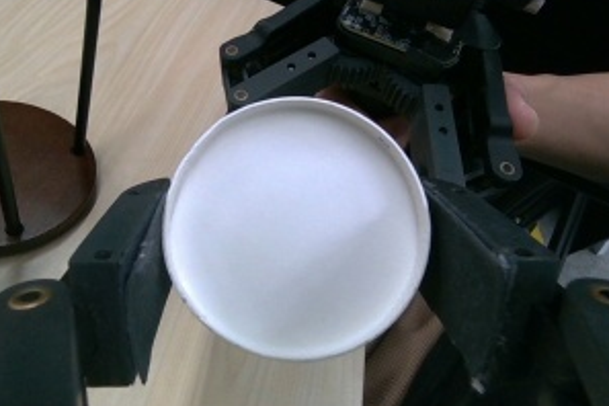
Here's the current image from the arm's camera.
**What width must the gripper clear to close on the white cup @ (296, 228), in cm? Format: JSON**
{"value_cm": 4.7}

